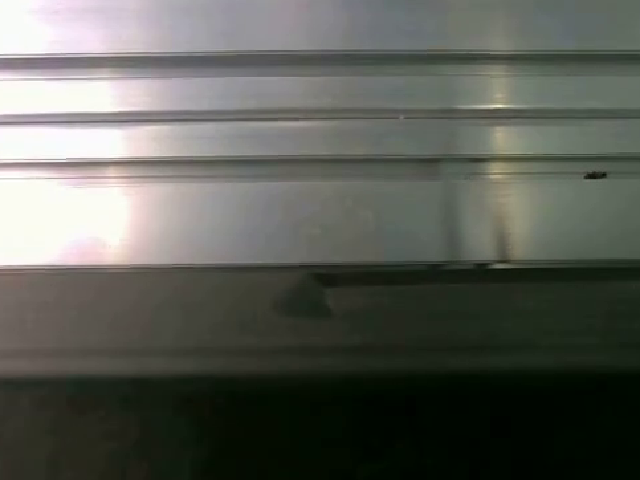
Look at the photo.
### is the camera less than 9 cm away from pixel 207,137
Nope.

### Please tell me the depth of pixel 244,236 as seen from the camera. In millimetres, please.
213 mm.

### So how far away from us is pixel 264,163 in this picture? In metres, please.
0.209 m.

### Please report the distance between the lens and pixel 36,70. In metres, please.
0.202 m.

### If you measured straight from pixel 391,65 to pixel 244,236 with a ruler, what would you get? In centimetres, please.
8.9 cm.

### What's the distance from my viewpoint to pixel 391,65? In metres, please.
0.204 m.

